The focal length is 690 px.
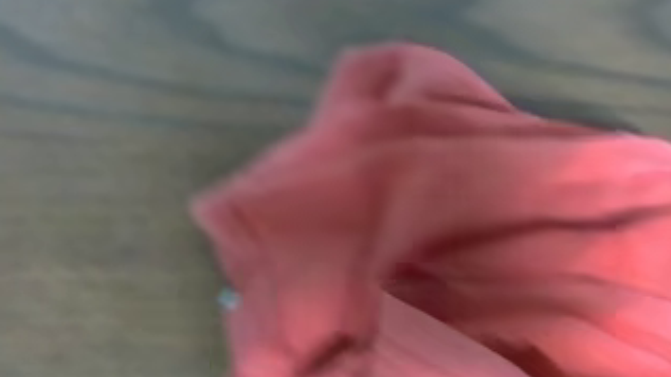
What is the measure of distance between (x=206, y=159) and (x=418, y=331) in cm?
11.2

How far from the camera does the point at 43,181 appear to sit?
0.873ft

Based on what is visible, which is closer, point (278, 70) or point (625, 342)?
point (625, 342)

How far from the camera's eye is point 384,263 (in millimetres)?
223

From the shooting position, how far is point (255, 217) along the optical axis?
23.9 centimetres

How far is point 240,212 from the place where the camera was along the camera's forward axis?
0.241m

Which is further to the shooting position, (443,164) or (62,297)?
(62,297)

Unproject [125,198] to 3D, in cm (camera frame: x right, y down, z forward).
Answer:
(-7.6, 0.4, 26.4)

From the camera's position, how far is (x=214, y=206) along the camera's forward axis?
0.244 metres

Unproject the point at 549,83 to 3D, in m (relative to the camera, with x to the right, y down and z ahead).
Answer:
(0.091, -0.045, 0.288)

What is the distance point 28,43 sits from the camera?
11.31 inches

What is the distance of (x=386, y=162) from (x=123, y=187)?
0.101 metres

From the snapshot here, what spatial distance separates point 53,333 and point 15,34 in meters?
0.121

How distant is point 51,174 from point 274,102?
86 mm

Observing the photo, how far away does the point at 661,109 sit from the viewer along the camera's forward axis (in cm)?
28.5

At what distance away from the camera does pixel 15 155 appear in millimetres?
269

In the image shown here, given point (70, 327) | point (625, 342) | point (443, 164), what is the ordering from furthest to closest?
point (70, 327)
point (443, 164)
point (625, 342)

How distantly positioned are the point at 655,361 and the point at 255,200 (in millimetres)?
141

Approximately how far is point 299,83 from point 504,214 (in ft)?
0.352

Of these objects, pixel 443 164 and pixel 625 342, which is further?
pixel 443 164

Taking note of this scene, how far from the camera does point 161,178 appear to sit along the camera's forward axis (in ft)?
0.878

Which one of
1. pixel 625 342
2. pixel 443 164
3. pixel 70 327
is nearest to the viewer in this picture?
pixel 625 342

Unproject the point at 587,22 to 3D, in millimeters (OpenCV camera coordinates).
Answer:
(112, -74, 300)
